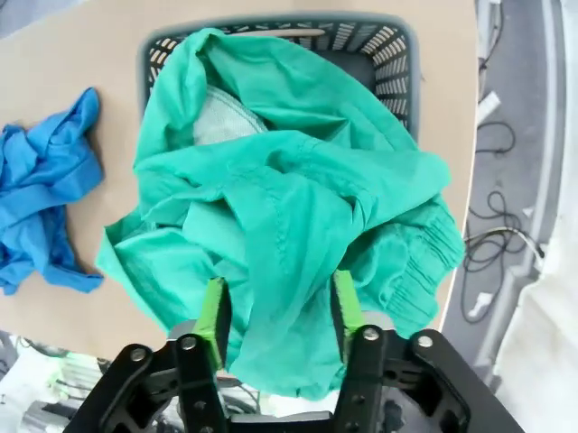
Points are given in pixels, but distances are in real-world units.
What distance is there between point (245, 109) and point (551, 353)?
5.021 feet

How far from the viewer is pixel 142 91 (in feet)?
0.773

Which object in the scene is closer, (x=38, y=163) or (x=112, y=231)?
(x=112, y=231)

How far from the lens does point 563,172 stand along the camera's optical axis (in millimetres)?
1109

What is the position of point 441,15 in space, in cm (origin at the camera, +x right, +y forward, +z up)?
(17.6, 29.7, 24.2)

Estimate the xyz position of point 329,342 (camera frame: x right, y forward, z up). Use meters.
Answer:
(0.022, 0.174, -0.065)

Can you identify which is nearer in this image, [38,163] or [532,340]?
[38,163]

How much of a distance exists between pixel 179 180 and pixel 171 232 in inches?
1.41

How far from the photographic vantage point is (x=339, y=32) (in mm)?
245

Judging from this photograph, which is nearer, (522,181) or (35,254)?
(35,254)

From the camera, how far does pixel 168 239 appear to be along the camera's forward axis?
219mm

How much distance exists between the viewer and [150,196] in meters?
0.234

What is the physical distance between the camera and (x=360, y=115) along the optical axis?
10.18 inches

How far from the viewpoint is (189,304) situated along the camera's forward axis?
203 mm

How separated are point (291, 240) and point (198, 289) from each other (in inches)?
3.66

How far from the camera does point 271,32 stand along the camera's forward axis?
23.7cm

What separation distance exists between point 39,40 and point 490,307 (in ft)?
6.375
